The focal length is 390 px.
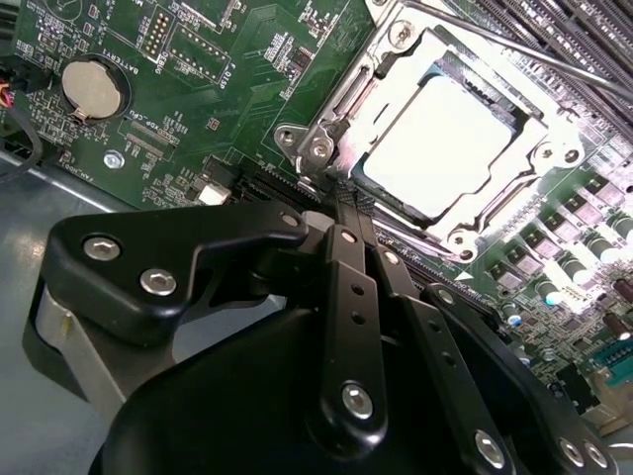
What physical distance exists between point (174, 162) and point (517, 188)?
0.135 metres

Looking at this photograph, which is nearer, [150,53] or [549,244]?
[150,53]

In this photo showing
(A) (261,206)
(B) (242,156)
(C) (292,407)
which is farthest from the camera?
(B) (242,156)

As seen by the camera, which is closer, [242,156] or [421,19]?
[421,19]

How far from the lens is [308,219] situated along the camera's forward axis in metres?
0.127

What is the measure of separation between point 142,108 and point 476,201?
0.432ft

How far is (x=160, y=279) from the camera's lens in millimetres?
72

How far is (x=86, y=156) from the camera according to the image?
0.507 ft

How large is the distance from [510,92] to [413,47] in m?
0.039

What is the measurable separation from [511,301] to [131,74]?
7.47 inches

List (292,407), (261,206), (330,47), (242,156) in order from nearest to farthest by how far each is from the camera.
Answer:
(292,407)
(261,206)
(330,47)
(242,156)

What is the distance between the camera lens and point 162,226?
0.280 feet

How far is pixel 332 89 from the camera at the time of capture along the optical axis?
0.139 metres

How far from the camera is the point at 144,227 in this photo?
0.082 metres

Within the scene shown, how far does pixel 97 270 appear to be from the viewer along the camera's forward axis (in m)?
0.067

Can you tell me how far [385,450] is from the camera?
0.065 metres

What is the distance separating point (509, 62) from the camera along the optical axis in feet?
0.431

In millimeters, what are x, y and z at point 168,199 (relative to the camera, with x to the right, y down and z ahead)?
(-61, -15, 164)

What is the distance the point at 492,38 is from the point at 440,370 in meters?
0.109

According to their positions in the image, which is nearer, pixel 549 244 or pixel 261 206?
pixel 261 206

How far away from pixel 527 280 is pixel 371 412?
14.9cm

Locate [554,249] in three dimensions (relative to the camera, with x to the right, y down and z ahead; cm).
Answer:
(10.1, 0.6, 16.4)

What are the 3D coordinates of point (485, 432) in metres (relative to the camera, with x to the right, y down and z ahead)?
(0.029, 0.034, 0.067)
